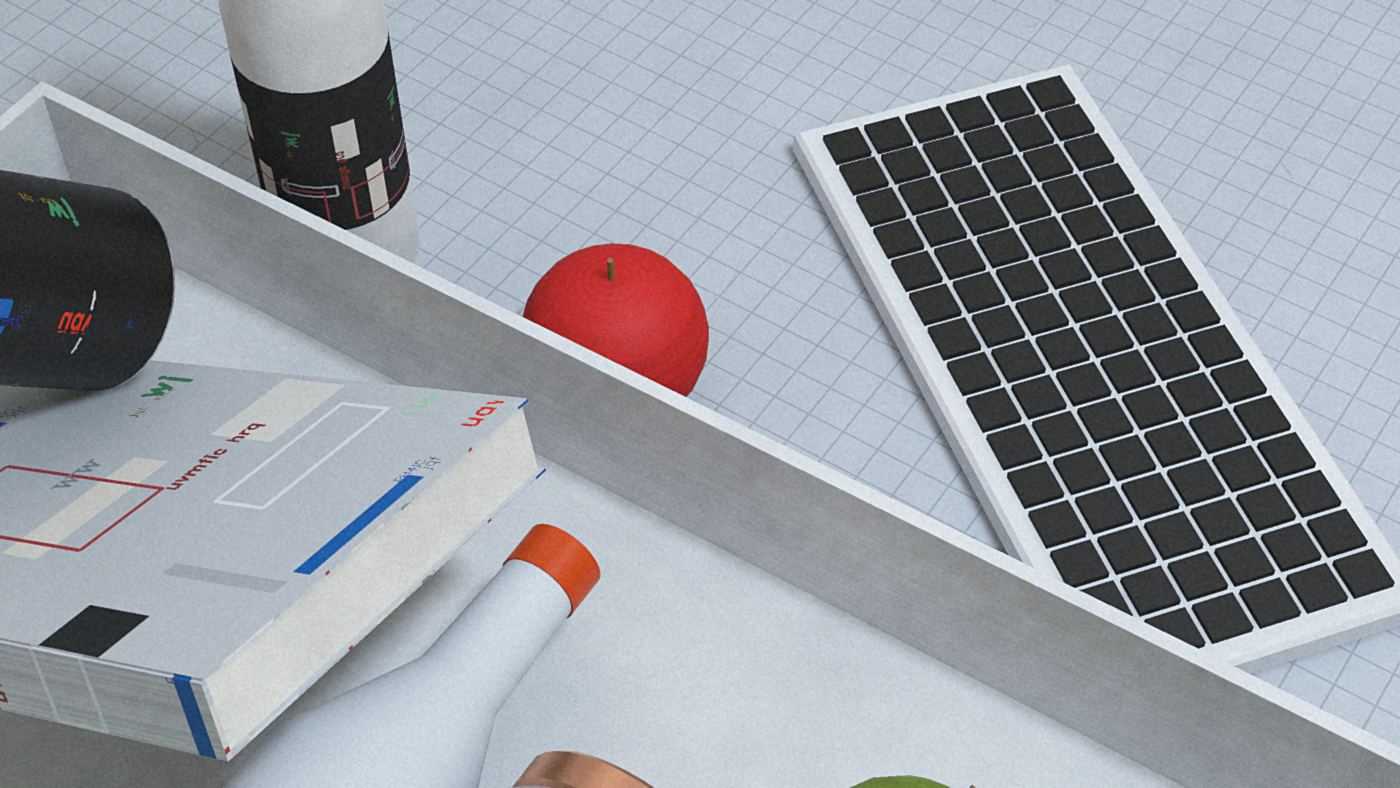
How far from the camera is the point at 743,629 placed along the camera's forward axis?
79.6 centimetres

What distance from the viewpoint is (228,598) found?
2.110 feet

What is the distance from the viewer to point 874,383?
0.872 m

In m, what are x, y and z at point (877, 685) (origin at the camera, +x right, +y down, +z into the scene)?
(0.063, 0.104, 0.781)

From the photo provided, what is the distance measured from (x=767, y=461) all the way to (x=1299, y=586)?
0.656 ft

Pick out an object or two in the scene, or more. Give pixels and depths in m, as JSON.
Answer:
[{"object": "keyboard", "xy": [1099, 373], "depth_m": 0.852}]

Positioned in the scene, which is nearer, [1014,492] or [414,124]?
[1014,492]

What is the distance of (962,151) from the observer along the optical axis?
3.046 feet

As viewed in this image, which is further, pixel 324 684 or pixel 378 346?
pixel 378 346

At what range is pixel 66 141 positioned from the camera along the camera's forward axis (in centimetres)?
88.6

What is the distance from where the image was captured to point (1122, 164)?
3.042 ft

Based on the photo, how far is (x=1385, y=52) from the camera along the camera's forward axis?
0.990 meters

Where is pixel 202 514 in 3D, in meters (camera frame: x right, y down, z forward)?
(-0.157, 0.038, 0.695)

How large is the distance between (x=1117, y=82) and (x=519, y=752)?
1.382 feet

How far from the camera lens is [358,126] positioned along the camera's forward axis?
2.735 feet

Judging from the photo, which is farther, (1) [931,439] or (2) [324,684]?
(1) [931,439]

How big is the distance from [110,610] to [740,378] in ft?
0.991

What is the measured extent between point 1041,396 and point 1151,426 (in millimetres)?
43
